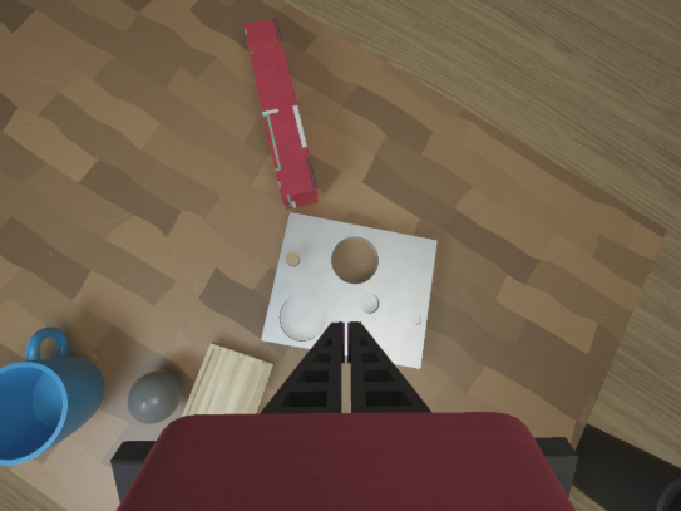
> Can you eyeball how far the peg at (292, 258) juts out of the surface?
about 1.7 cm
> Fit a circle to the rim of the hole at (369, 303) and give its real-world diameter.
about 2.2 cm
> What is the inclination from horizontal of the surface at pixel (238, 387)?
about 0°
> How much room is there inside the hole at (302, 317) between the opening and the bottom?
about 0.7 cm
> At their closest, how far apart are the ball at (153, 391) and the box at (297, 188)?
about 20.9 cm
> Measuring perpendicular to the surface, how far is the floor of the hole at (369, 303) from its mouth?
about 1.4 cm
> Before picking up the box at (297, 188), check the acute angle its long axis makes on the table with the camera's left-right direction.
about 76°
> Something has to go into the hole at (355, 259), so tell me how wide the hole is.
about 5.4 cm
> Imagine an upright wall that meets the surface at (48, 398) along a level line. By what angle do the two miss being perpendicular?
about 0°
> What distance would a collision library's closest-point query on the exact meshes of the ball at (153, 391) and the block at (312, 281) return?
about 8.9 cm
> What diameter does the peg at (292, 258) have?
about 1.5 cm
